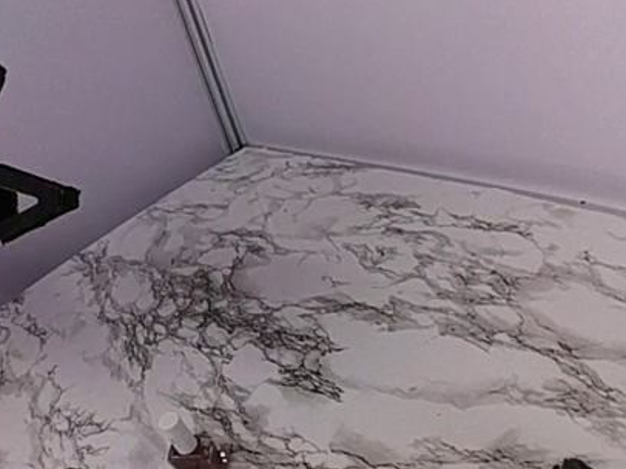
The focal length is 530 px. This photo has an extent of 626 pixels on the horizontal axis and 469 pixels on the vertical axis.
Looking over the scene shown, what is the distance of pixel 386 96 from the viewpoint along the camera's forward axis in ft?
2.256

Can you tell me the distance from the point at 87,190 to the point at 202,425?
1.849 ft

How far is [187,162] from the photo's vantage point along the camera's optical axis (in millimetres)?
959

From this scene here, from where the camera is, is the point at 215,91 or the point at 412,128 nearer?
the point at 412,128

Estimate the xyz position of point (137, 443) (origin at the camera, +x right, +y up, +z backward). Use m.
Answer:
(-0.148, -0.176, -0.409)

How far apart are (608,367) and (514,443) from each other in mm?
94

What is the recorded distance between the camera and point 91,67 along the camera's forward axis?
2.623ft

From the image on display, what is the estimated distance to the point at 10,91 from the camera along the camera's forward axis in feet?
2.342

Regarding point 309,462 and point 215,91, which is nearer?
point 309,462

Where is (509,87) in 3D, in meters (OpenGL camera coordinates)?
(0.218, 0.163, -0.548)

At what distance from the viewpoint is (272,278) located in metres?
0.566

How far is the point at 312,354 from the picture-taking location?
17.72 inches

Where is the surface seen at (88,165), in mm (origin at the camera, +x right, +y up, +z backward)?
(-374, 114, -830)

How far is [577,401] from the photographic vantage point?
1.068 ft

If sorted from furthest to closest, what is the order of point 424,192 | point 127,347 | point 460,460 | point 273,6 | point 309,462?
1. point 273,6
2. point 424,192
3. point 127,347
4. point 309,462
5. point 460,460

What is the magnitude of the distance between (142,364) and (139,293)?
0.448ft

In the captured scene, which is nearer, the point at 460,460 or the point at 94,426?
the point at 460,460

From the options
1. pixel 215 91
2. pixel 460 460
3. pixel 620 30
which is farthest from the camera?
pixel 215 91

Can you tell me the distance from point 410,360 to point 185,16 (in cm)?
75.2

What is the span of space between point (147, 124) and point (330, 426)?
26.91 inches

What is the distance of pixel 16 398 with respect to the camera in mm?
504

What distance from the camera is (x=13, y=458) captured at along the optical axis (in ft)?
1.392

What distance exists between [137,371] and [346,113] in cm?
46.6
